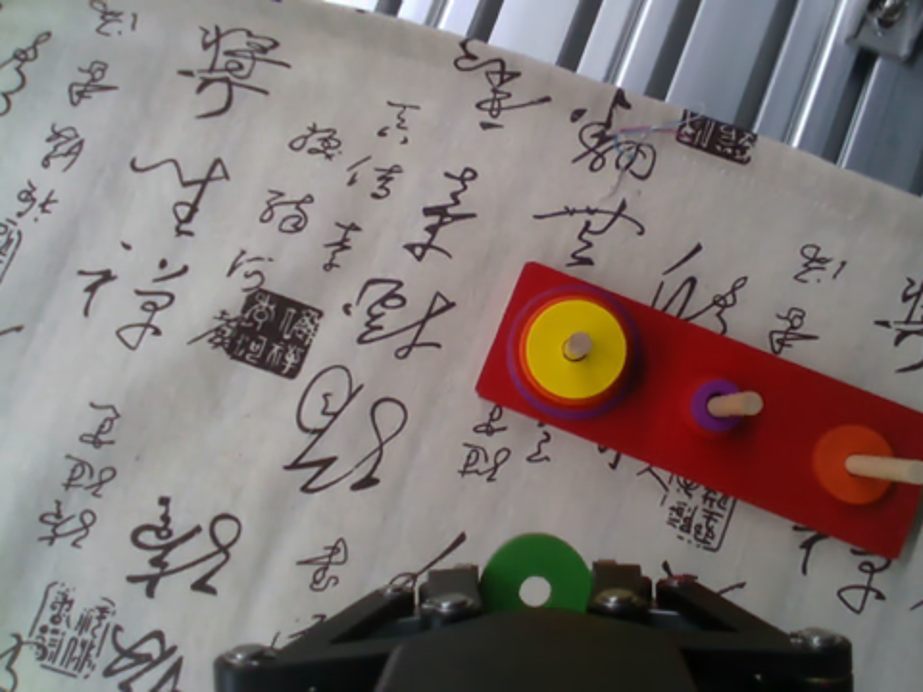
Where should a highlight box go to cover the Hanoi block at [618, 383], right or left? Right.
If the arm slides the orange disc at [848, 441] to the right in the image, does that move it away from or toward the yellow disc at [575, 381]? Away from.
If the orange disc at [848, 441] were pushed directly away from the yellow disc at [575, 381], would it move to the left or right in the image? Right.
